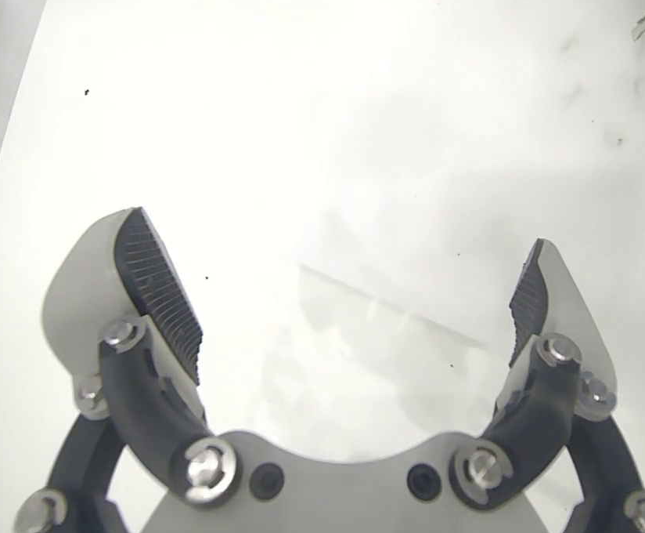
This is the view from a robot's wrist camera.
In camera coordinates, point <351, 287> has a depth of 18.4 centimetres.
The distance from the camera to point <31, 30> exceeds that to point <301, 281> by 135.5 centimetres.
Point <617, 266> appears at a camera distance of 13.4 centimetres.
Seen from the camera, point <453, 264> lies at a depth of 16.1 centimetres.
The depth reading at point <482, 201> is 15.2 centimetres.
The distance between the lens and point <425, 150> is 16.0 centimetres.
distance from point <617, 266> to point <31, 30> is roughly 224.3 centimetres
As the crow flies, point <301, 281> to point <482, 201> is 9.6 centimetres.
